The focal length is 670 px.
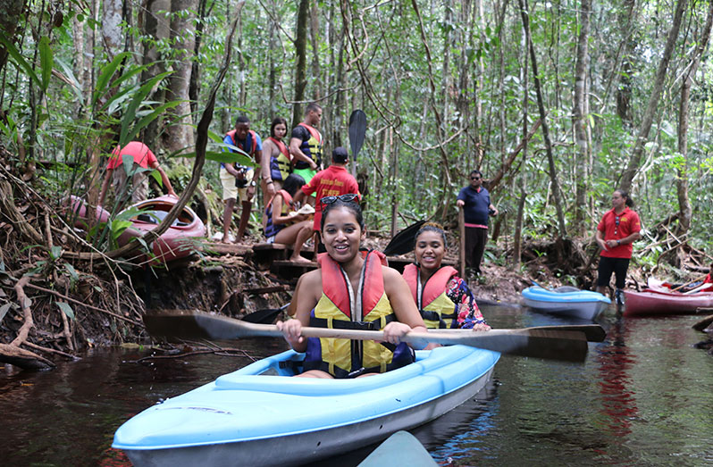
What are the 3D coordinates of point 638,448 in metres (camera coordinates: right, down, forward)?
(1.43, 1.09, 3.41)

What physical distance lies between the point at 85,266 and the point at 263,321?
5.17 ft

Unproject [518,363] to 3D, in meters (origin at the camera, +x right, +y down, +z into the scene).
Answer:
(1.41, 1.13, 5.82)

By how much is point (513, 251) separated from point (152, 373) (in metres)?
9.04

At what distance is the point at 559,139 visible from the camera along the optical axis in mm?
13758

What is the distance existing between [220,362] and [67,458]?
93.8 inches

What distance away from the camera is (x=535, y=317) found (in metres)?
9.07

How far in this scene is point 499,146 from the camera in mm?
13969

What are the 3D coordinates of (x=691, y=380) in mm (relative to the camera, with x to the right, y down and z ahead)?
(2522, 1111, 5059)

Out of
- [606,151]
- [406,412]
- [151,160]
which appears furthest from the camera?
[606,151]

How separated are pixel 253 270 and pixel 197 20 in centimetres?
325

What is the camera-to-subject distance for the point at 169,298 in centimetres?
650

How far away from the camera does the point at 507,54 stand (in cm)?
1445

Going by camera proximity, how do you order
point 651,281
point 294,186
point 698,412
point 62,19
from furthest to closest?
point 651,281
point 294,186
point 62,19
point 698,412

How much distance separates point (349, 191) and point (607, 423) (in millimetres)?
3806

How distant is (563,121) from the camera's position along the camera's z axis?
1277 centimetres

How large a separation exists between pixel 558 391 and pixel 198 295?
3654 mm

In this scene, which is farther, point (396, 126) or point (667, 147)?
point (667, 147)

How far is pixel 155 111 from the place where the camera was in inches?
193

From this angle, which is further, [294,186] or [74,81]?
[294,186]

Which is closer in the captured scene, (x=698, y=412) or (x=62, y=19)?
(x=698, y=412)

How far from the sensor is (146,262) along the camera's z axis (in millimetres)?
5617

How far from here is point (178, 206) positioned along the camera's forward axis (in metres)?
5.10
